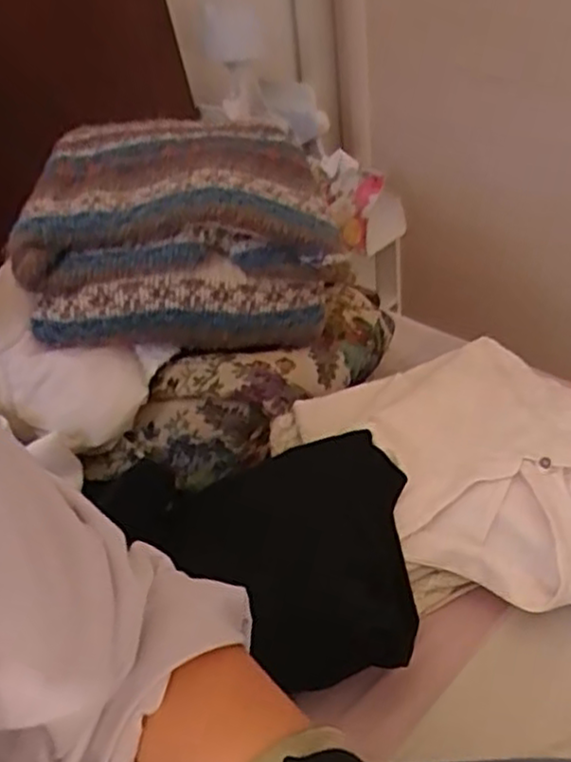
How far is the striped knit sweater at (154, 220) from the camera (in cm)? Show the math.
Endpoints: (8, 237), (341, 239)
Real size ~ 31.3 cm
Size in pixels = sqrt((341 - 8)**2 + (239 - 237)**2) = 333 px
Focal length ~ 720 px
Distance from the camera = focal length * real size / size in pixels = 720 * 31.3 / 333 = 67.7 cm
